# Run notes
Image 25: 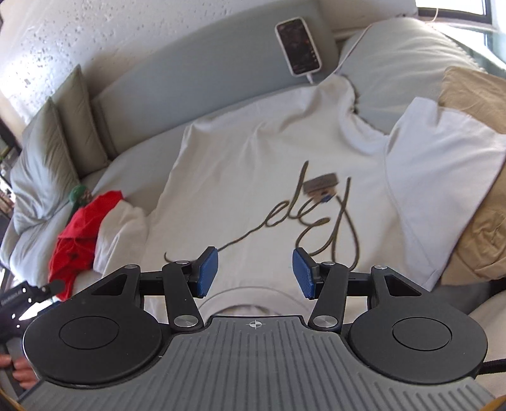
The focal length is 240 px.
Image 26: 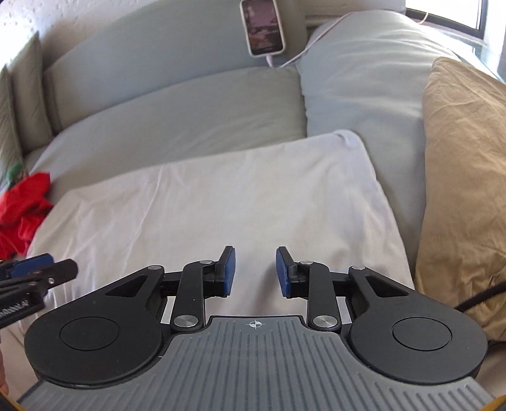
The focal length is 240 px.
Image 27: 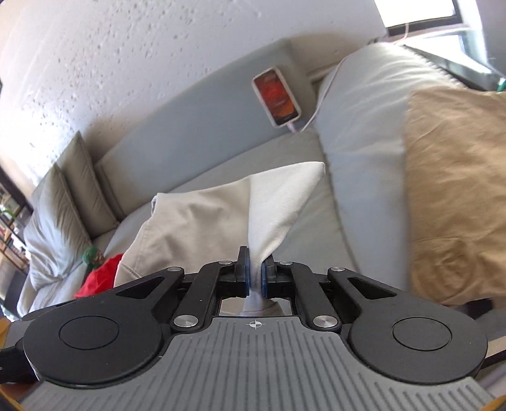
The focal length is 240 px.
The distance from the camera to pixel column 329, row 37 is 606 mm.
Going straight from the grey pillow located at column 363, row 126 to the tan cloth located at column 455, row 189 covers 238 mm.
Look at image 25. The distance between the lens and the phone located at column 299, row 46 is 508 mm.
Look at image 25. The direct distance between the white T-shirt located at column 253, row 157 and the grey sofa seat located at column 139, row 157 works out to 428 mm.
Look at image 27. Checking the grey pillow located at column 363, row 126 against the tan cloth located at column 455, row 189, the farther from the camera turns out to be the grey pillow.
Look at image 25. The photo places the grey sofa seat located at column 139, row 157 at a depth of 652 mm.
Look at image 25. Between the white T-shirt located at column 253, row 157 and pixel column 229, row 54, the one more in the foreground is the white T-shirt located at column 253, row 157.
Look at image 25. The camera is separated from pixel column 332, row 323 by 57 mm.
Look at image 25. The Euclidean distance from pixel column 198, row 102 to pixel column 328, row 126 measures 436 mm.
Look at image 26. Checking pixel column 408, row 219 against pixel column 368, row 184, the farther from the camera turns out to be pixel column 368, row 184.
